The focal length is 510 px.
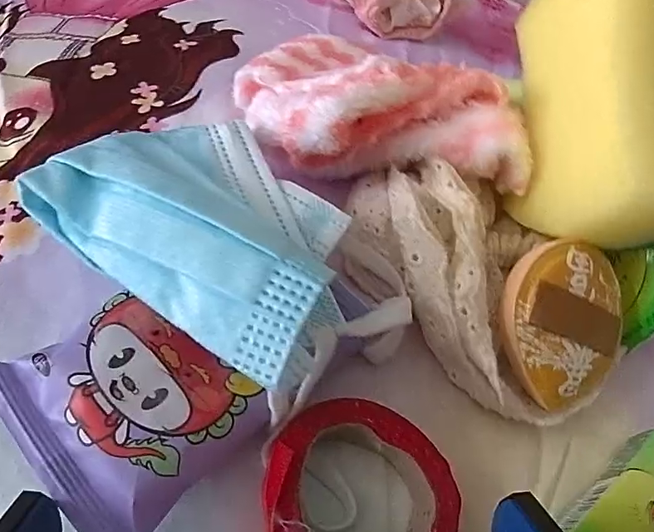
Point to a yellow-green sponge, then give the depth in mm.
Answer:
(602, 104), 126 mm

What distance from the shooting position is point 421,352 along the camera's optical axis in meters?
0.163

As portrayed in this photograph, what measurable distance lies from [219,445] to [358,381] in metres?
0.051

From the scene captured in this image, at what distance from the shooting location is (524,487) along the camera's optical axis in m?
0.145

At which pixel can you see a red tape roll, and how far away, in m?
(361, 503), 0.132 m

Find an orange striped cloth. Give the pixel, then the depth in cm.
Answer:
(369, 112), 15.0 cm

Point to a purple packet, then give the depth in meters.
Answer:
(128, 436), 0.108 meters

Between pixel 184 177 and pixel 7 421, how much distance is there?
7.8cm

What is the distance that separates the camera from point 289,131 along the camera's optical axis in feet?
0.507

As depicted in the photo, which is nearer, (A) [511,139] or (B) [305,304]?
(B) [305,304]

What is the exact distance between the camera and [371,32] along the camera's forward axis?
27.3 cm

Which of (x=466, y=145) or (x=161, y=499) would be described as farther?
(x=466, y=145)

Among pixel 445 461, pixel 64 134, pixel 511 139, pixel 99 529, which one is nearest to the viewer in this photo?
pixel 99 529

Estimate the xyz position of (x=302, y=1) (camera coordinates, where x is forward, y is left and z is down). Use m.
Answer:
(0.279, 0.011, -0.161)

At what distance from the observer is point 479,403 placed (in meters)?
0.157

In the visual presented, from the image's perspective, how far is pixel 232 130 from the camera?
0.531ft

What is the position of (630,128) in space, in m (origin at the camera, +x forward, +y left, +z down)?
(0.120, -0.083, -0.041)

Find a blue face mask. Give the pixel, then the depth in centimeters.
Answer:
(186, 245), 11.1 centimeters

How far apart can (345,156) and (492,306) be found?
67 millimetres

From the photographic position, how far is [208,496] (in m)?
0.124

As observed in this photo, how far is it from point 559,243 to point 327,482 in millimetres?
99

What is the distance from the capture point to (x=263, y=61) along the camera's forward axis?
0.181 meters
